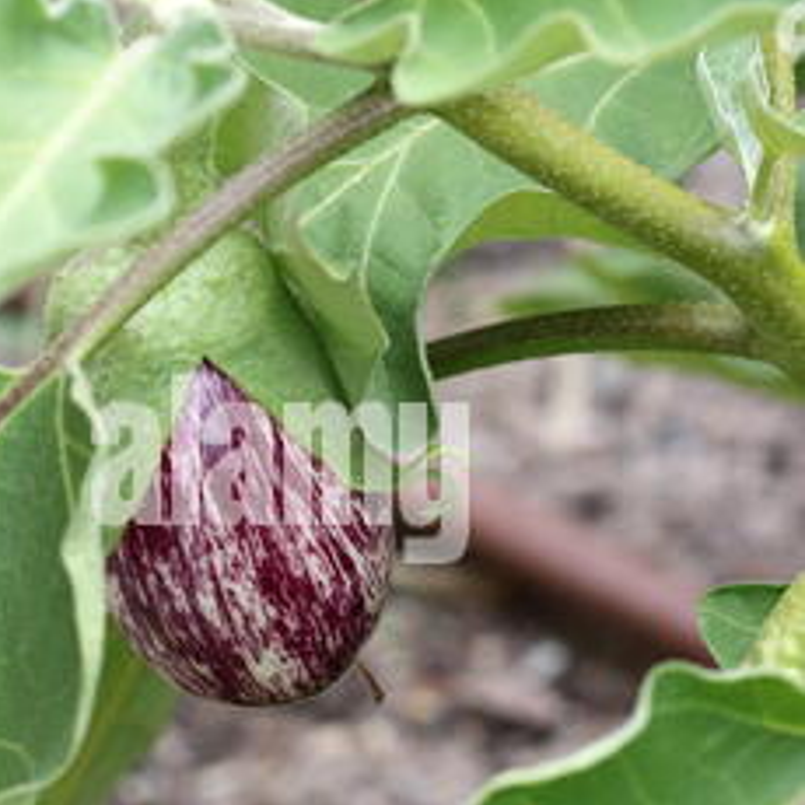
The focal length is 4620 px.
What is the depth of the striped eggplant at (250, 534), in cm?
80.2
